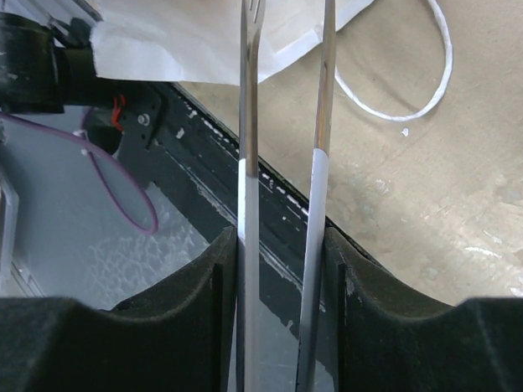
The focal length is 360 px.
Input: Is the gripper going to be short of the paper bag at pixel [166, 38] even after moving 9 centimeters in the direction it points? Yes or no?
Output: Yes.
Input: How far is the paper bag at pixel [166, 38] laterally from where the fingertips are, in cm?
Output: 7.7 centimeters to the left.
